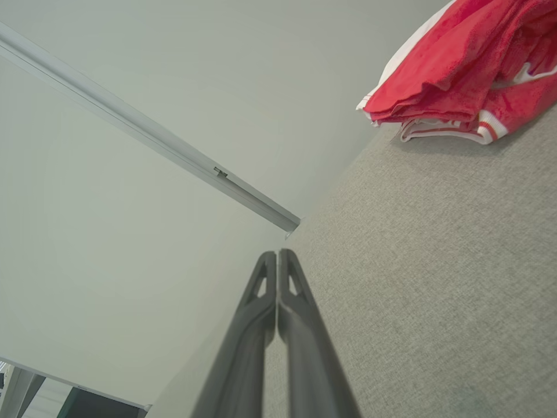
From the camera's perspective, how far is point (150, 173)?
0.72 meters

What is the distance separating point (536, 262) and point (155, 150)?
0.72m

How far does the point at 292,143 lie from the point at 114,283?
66.8 centimetres

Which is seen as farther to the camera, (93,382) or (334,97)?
(93,382)

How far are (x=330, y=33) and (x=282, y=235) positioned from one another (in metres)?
0.49

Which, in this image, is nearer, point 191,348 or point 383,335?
point 383,335

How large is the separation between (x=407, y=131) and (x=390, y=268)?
0.555ft

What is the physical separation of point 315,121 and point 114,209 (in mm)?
563

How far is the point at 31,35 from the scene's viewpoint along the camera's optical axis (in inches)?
22.74

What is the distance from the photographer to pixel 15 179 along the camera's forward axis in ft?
2.30

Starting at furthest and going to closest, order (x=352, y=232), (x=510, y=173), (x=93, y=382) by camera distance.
(x=93, y=382)
(x=352, y=232)
(x=510, y=173)

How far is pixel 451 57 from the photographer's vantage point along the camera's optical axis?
0.620 feet

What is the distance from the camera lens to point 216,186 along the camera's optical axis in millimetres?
747

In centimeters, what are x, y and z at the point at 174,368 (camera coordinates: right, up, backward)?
(-38.4, -58.5, -99.6)

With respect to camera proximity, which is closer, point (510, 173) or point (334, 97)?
point (510, 173)

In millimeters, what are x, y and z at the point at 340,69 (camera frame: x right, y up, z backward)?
(132, 297, -639)

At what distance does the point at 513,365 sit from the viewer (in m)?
0.13

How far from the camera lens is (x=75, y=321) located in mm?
885

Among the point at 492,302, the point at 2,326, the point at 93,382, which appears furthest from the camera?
the point at 93,382

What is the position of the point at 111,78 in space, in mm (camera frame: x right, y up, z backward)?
(-358, 279, -622)

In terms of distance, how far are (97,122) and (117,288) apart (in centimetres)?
48.4

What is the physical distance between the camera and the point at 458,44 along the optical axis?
0.616 feet

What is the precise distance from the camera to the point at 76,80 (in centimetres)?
62.3
